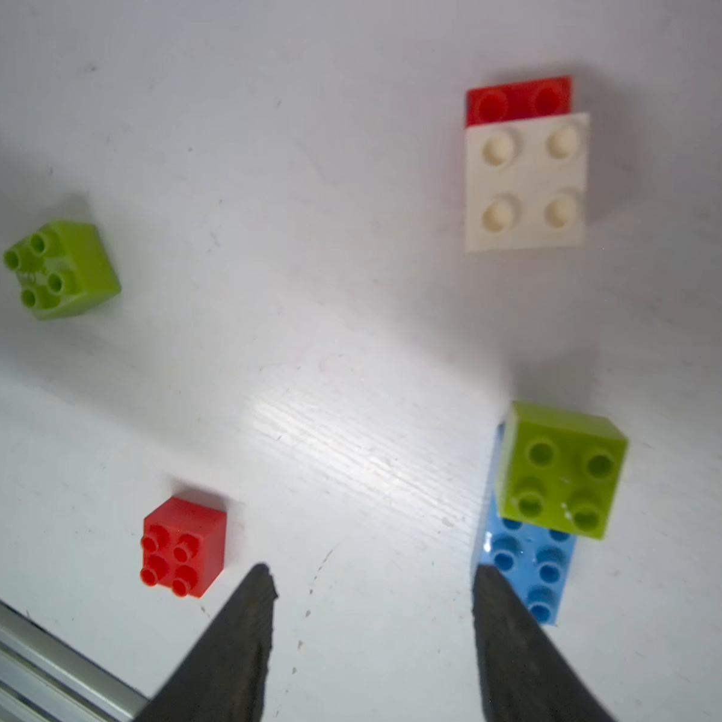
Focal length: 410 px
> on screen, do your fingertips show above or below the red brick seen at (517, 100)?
below
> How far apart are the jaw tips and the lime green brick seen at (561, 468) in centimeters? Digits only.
6.9
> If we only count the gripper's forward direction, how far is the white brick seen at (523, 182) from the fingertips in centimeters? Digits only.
5.6
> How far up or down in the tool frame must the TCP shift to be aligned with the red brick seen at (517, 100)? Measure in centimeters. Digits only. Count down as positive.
-9.9
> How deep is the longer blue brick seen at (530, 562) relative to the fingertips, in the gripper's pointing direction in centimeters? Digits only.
4.1
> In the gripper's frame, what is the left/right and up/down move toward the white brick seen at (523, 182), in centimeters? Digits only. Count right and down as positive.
(4.3, -7.9)
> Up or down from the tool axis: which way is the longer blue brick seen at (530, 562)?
down
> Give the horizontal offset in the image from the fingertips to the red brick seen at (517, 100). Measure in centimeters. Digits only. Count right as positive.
4.6
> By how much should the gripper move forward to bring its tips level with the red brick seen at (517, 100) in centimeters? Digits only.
7.8
